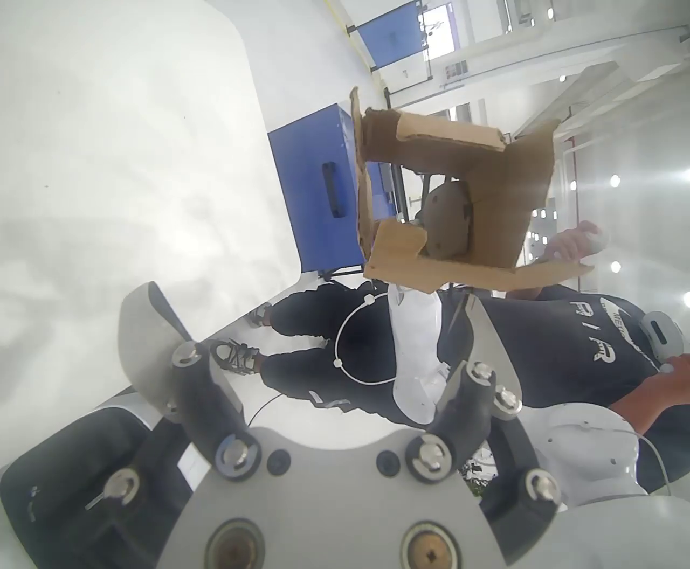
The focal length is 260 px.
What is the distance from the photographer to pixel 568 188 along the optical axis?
5721 mm

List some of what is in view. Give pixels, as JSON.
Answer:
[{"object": "carton", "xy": [502, 206]}]

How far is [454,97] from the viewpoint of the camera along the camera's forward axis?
4.83 metres

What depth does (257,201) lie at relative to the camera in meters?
0.54

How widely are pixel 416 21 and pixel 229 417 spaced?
17.739ft

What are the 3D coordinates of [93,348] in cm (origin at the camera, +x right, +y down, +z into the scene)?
(-26.0, 7.0, 26.2)

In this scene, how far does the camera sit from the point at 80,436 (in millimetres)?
507

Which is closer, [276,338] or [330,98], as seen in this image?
[276,338]

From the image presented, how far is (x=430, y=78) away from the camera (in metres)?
4.84

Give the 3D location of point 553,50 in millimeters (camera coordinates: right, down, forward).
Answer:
(3674, -3934, 3842)

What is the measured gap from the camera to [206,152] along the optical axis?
1.419ft

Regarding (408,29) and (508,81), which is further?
(508,81)

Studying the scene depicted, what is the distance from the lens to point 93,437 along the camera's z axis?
1.738ft

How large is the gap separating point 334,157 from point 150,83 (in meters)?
0.40

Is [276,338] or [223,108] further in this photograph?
[276,338]

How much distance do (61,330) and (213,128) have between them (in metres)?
0.39

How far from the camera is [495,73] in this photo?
4266mm

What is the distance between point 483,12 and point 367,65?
2.54 metres
